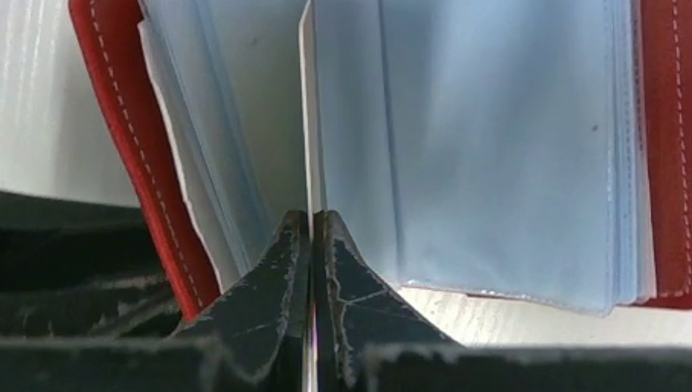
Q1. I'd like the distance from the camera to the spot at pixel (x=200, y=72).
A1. It's about 164 mm away.

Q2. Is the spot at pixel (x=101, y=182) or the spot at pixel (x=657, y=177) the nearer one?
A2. That would be the spot at pixel (x=657, y=177).

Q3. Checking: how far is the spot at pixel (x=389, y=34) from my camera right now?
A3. Estimated at 159 mm.

